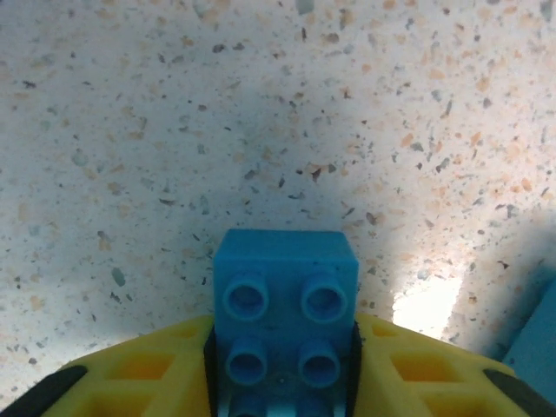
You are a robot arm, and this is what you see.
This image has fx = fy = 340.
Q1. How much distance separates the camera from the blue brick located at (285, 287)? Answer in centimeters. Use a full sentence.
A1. The z-distance from the camera to the blue brick located at (285, 287) is 7.5 centimeters.

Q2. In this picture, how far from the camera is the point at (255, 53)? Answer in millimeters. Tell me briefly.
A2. The point at (255, 53) is at a depth of 79 millimeters.

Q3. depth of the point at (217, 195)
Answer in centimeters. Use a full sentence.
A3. In this image, the depth of the point at (217, 195) is roughly 8.8 centimeters.

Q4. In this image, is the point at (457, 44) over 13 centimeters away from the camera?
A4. No.

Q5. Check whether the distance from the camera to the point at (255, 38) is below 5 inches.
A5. Yes.

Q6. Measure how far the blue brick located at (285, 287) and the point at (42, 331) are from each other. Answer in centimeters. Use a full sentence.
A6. A straight line from the blue brick located at (285, 287) to the point at (42, 331) would be 7.8 centimeters long.

